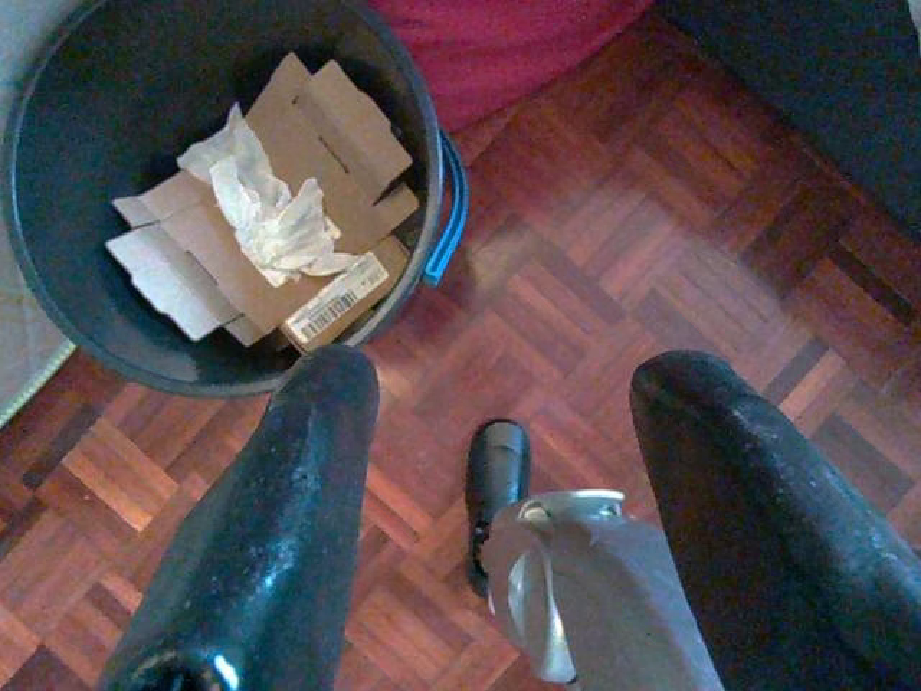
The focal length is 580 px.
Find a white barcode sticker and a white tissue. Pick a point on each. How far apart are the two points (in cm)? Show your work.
White barcode sticker: at (366, 277), depth: about 48.3 cm
White tissue: at (282, 231), depth: about 49.9 cm
Offset across the image: about 8.5 cm
Depth offset = 49.9 - 48.3 = 1.6 cm
Distance = sqrt(offset across the image^2 + depth offset^2) = sqrt(8.5^2 + 1.6^2) = 8.6 cm
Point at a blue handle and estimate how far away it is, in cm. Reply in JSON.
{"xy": [442, 252], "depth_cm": 38.3}
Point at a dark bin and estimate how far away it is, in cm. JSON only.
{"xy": [138, 78], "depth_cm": 42.1}
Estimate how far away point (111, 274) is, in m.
0.44
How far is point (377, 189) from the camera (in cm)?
46.9
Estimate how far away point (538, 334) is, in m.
0.65
